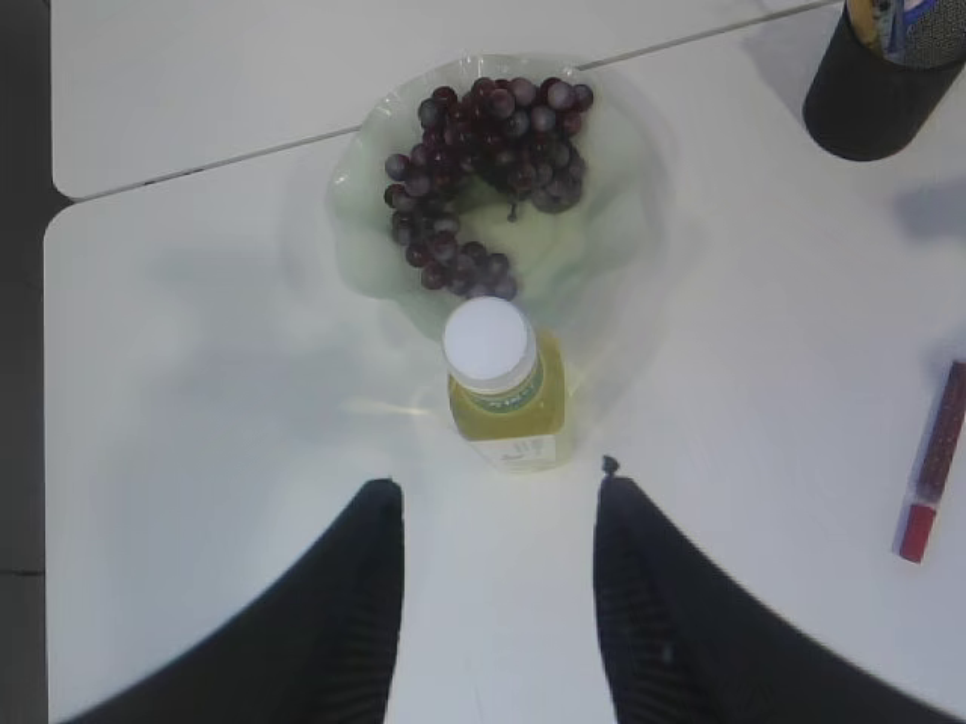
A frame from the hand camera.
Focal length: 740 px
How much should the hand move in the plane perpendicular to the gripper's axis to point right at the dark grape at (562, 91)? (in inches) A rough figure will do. 2 inches right / 2 inches up.
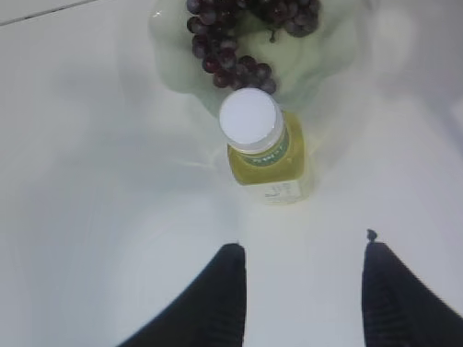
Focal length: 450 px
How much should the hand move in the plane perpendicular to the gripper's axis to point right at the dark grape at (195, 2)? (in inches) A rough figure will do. 4 inches left / 2 inches up.
